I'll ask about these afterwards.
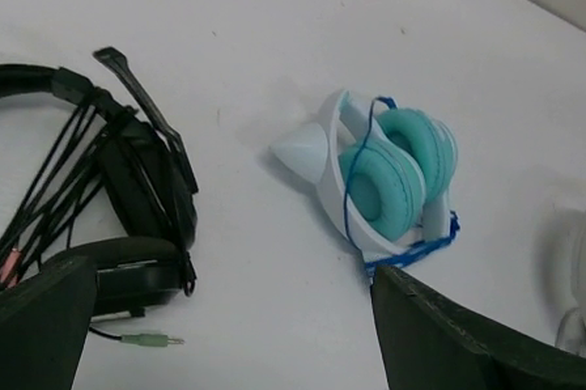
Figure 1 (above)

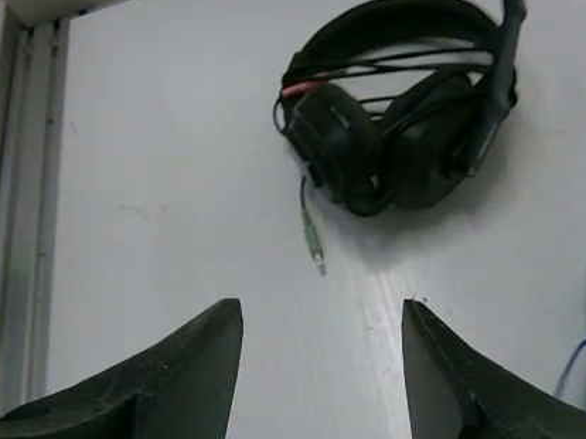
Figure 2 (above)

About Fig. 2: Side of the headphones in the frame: right.
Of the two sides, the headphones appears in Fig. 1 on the left.
